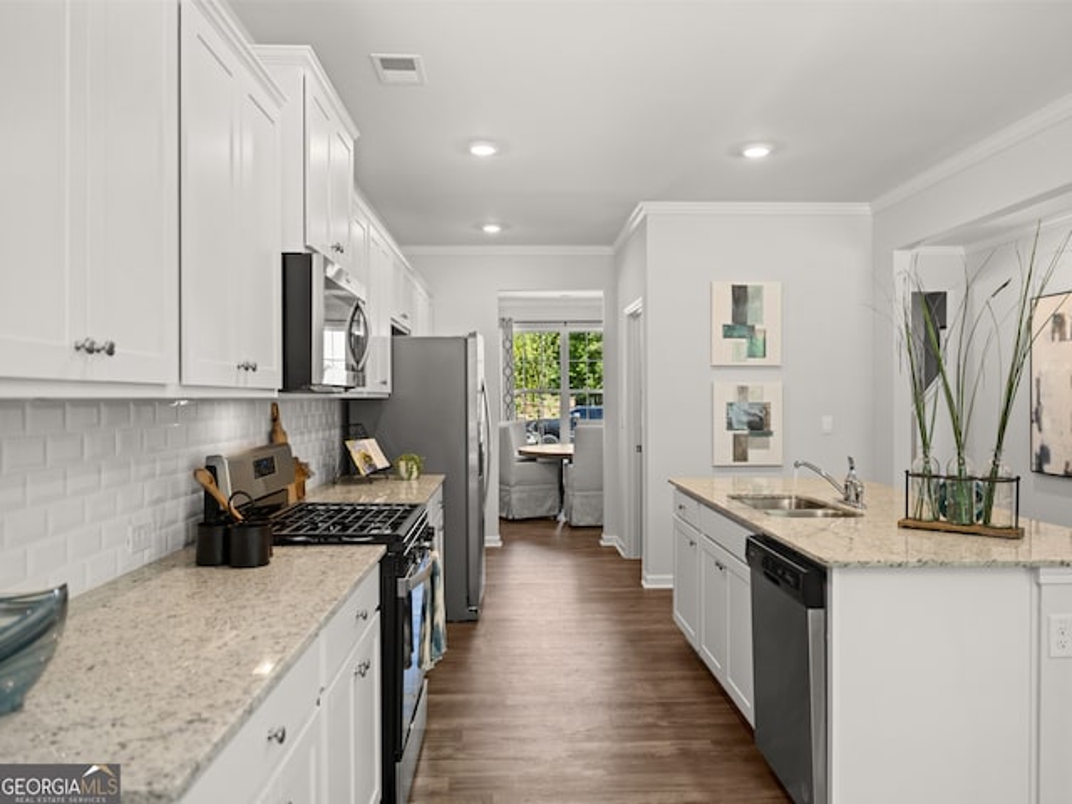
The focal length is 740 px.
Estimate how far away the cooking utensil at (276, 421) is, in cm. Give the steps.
Edges: (275, 401), (278, 445)
Physical size ≈ 18.5 cm
Size in pixels = √((278 - 275)² + (445 - 401)²) = 44 px
Distance = focal length × physical size / size in pixels = 740 × 18.5 / 44 = 311.1 cm
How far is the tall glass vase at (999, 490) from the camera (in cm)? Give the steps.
Edges: (1000, 455), (1000, 527)
Physical size ≈ 23.6 cm
Size in pixels = 527 - 455 = 72 px
Distance = focal length × physical size / size in pixels = 740 × 23.6 / 72 = 242.6 cm
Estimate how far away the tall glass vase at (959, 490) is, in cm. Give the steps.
Edges: (963, 455), (963, 525)
Physical size ≈ 23.4 cm
Size in pixels = 525 - 455 = 70 px
Distance = focal length × physical size / size in pixels = 740 × 23.4 / 70 = 247.4 cm
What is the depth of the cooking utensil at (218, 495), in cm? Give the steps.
Edges: (195, 468), (241, 522)
Physical size ≈ 20.6 cm
Size in pixels = √((241 - 195)² + (522 - 468)²) = 71 px
Distance = focal length × physical size / size in pixels = 740 × 20.6 / 71 = 214.7 cm
